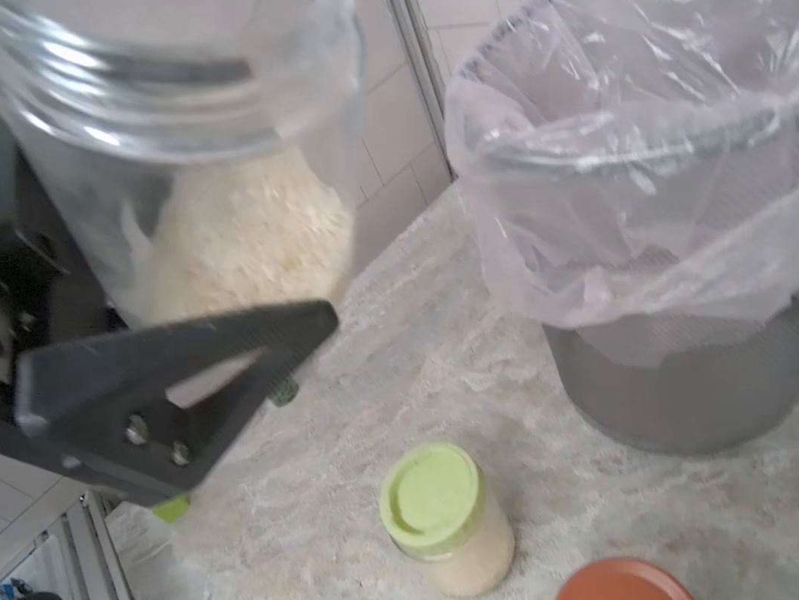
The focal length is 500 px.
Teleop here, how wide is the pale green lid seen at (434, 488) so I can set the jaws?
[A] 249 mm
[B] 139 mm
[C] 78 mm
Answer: C
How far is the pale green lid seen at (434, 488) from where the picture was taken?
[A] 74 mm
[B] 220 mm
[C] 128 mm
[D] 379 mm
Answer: D
